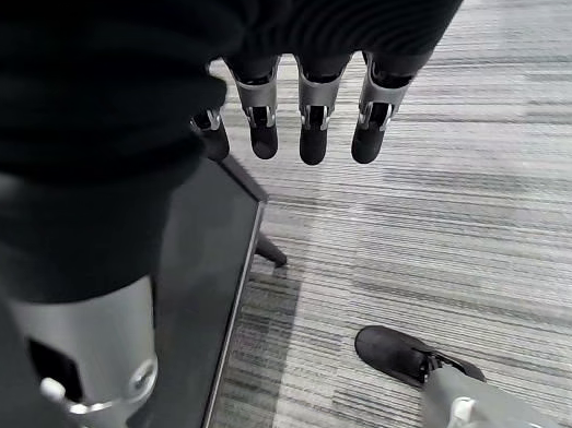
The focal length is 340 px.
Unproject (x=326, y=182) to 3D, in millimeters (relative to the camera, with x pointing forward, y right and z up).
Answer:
(658, 77, 59)

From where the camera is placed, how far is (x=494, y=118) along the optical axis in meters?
0.610

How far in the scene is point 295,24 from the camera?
3.00 inches

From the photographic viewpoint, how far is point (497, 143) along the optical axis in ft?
1.952

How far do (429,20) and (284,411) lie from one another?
1.913ft

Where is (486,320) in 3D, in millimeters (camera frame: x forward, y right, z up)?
(506, 299, -160)

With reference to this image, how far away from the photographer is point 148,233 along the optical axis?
69 millimetres

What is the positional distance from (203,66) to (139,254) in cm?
3.8

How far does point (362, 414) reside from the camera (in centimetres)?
50.3

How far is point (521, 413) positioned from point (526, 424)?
3.6cm

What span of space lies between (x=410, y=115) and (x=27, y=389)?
66.8 cm

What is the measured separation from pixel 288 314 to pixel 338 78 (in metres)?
0.505

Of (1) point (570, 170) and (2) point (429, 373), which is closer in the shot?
(2) point (429, 373)

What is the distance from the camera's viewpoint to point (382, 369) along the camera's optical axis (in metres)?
0.507

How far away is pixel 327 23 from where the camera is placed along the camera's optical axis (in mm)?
76

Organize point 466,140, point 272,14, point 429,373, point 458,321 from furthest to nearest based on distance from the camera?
point 466,140
point 458,321
point 429,373
point 272,14

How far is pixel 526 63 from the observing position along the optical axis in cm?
62.6

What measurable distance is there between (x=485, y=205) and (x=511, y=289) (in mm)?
139

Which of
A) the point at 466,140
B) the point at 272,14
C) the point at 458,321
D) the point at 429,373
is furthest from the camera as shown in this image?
the point at 466,140

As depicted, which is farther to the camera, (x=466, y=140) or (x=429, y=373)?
(x=466, y=140)

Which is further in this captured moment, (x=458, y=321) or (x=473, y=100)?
(x=473, y=100)

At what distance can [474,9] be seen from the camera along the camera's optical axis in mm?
694

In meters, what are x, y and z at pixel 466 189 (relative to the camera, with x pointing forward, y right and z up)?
(0.583, 0.304, 0.041)
